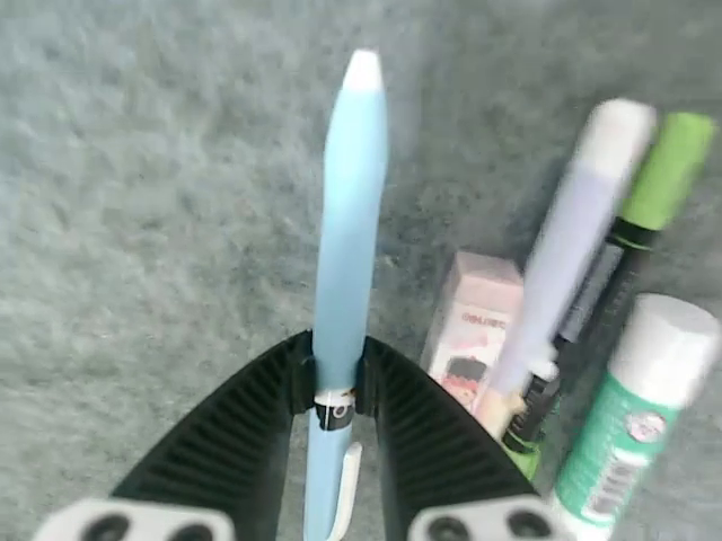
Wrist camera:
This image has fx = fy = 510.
- Distance of the eraser at (474, 321) from camera < 6 cm? (Y/N)
- N.
- Is the pale blue pen at (348, 203) less than 4.9 cm from the camera? (Y/N)
- N.
- Find the real distance, not the image one, between the point at (599, 302) and the point at (671, 32).
- Roughly 6.4 cm.
